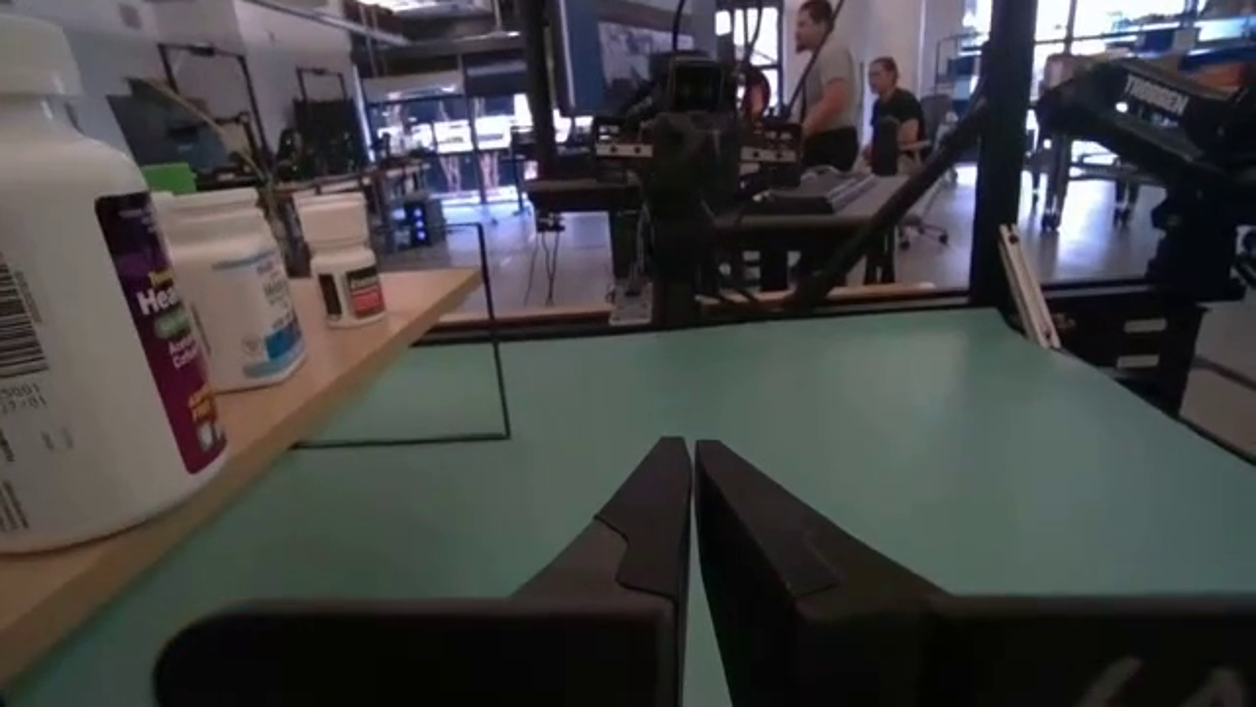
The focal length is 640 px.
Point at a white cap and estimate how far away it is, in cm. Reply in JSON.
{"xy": [36, 57], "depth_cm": 15.5}
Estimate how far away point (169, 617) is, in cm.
36.4
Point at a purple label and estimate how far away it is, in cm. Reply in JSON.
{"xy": [124, 213], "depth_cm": 16.7}
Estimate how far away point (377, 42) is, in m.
4.656
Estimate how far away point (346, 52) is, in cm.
477.5
